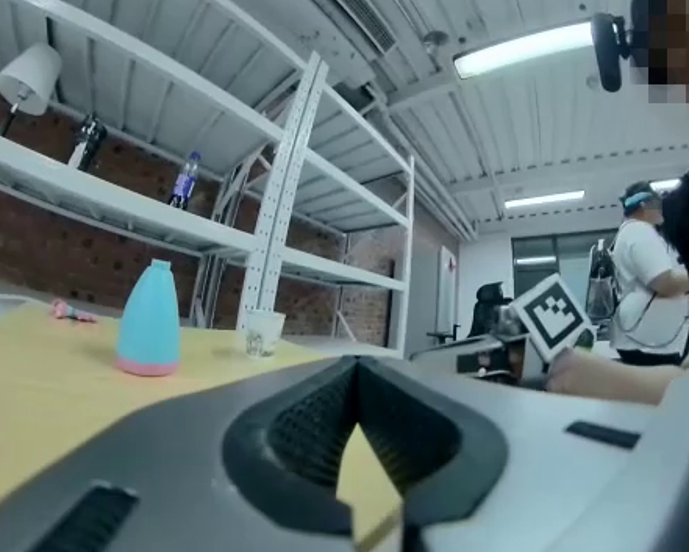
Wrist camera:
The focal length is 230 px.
[request] In this picture, how far from the camera is point <494, 330>?
A) 253 millimetres
B) 534 millimetres
C) 57 millimetres
D) 120 millimetres
[reply] A
[request] So how far away from us is point <528, 330> in this picture?
A) 277 millimetres
B) 191 millimetres
[reply] B
[request] How far apart are point <364, 125> and point <533, 271> in real space, point to point?
A) 4702 millimetres
B) 7670 millimetres
C) 2882 millimetres
[reply] A
